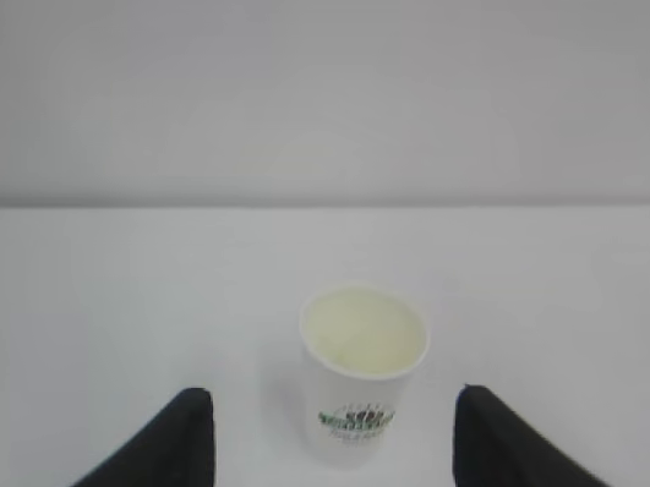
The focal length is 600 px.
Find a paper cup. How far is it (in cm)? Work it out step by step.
Location: (365, 337)
Edges: (309, 440), (384, 292)
Span in the image = √((384 − 309)² + (440 − 292)²) = 166 px
Actual span ≈ 12.5 cm
Distance from the camera = focal length × actual span ÷ span in the image = 600 × 12.5 ÷ 166 = 45.2 cm
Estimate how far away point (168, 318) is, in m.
0.554
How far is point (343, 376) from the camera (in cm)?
37.1
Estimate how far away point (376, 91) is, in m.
0.639
